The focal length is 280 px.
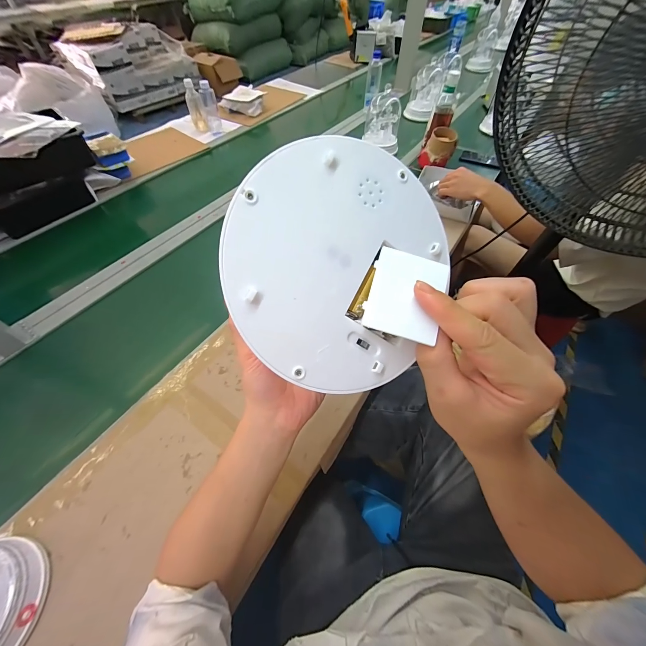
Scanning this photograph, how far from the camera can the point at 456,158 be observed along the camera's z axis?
1.12 meters

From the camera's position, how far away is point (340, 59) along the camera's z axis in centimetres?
193.1

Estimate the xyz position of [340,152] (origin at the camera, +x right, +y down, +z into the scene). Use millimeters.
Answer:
(11, -101, 164)

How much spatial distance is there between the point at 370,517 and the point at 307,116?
246.9 cm

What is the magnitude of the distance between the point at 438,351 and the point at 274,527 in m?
0.39

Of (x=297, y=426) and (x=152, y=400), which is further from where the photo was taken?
(x=152, y=400)

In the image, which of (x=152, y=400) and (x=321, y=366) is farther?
(x=152, y=400)

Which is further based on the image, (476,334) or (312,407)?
(312,407)

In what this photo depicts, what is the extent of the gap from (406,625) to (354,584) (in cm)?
11.1

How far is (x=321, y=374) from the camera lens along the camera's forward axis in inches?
6.73

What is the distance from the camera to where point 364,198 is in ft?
0.57

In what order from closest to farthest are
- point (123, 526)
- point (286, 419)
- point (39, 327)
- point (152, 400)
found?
point (286, 419)
point (123, 526)
point (152, 400)
point (39, 327)

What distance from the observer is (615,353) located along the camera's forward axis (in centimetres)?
130.3

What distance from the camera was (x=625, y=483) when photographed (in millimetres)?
1133

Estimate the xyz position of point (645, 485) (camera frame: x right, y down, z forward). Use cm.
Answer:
(125.9, 63.4, 108.0)

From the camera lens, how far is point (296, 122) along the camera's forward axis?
2.04 metres

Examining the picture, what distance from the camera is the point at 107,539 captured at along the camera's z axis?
15.56 inches

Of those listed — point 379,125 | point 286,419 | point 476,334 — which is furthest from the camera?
point 379,125

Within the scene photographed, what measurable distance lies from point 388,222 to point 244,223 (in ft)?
0.30

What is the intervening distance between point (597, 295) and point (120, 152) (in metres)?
1.58

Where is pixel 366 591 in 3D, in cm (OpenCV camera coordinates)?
(6.8, 42.1, 43.4)

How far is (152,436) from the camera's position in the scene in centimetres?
47.5

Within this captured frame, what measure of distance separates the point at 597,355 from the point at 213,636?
6.098 ft
